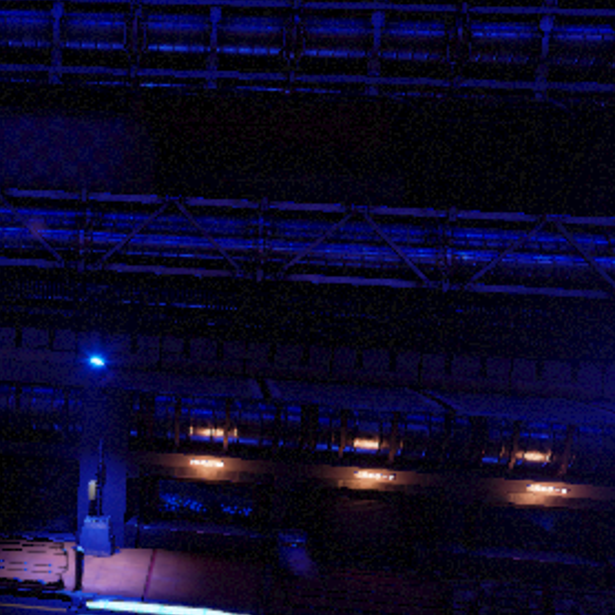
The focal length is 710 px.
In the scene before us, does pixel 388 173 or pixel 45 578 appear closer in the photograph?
pixel 45 578

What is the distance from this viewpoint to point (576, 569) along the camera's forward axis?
2285cm

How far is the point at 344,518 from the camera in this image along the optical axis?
22.4m

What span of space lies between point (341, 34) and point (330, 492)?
14.3m

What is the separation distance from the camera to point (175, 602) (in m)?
17.4

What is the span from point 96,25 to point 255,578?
58.6ft

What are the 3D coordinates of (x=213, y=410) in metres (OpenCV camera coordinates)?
(-2.97, 3.21, 21.49)

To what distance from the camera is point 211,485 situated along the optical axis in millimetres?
21978

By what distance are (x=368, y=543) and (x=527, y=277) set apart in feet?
29.9

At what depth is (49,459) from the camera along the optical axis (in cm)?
2104

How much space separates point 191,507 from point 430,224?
11132mm

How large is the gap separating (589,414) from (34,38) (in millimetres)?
19583

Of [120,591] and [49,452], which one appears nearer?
[120,591]

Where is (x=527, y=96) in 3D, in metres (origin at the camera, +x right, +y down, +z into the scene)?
(6.38, -6.34, 24.60)

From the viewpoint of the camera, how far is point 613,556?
23322 mm

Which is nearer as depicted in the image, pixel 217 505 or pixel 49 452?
pixel 49 452

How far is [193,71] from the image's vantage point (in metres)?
22.9

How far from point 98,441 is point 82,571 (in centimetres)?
410

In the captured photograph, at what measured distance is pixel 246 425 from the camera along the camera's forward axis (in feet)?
70.7

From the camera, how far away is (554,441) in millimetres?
22847

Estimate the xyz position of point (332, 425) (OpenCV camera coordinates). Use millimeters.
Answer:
(615, 3670, 21934)

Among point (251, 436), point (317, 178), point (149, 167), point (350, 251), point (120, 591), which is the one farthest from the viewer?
point (317, 178)

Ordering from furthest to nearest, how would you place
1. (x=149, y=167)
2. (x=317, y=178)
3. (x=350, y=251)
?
(x=317, y=178) > (x=149, y=167) > (x=350, y=251)
